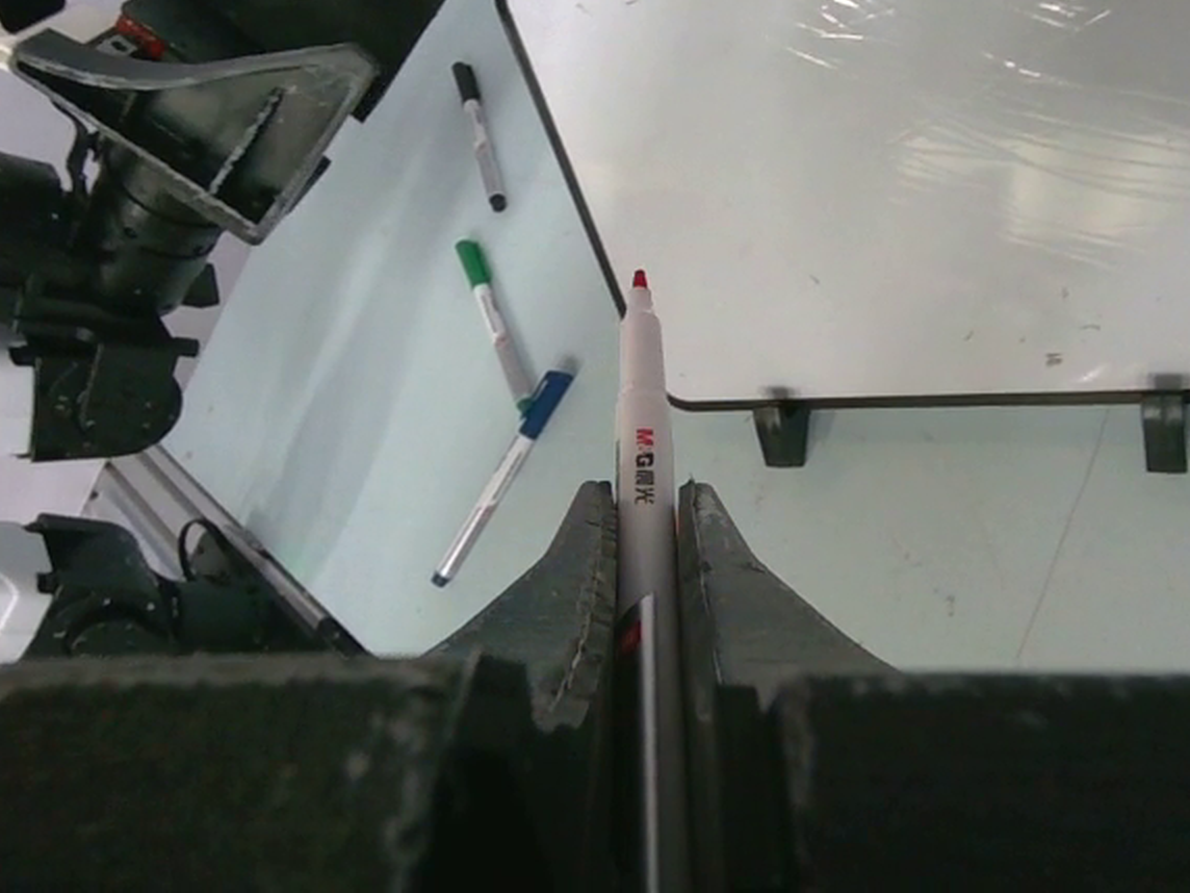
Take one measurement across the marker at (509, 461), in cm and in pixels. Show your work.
True size ≈ 14.4 cm
Endpoints: (437, 586), (562, 370)
Size in pixels = √((562 − 437)² + (586 − 370)²) = 250 px
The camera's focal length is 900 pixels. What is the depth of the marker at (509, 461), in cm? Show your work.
Distance = focal length × true size / size in pixels = 900 × 14.4 / 250 = 51.8 cm
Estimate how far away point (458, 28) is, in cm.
66.8
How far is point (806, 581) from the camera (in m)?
0.388
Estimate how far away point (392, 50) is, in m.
0.406
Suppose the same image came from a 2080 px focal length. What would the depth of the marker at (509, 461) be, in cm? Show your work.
Distance = focal length × true size / size in pixels = 2080 × 14.4 / 250 = 119.8 cm
